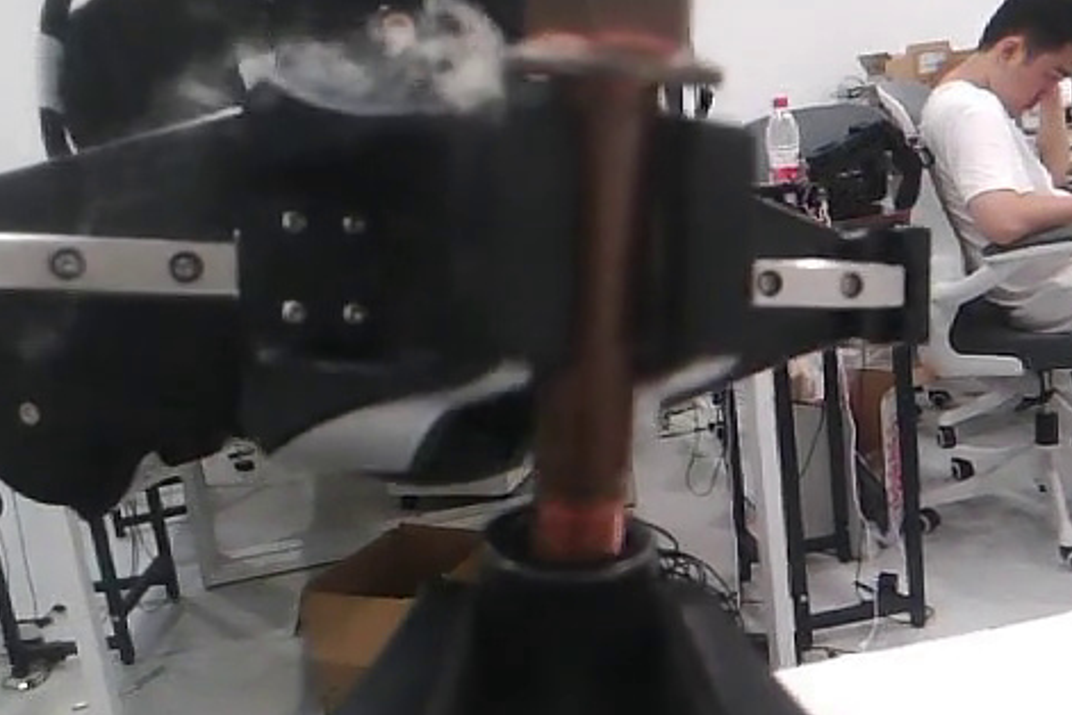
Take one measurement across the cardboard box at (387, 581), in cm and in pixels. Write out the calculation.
Physical span ≈ 42.8 cm
Edges: (307, 658), (444, 528)
Span in the image = √((444 - 307)² + (658 - 528)²) = 189 px
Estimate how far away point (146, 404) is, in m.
0.171
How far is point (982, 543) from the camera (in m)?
2.710
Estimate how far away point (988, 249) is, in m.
2.438
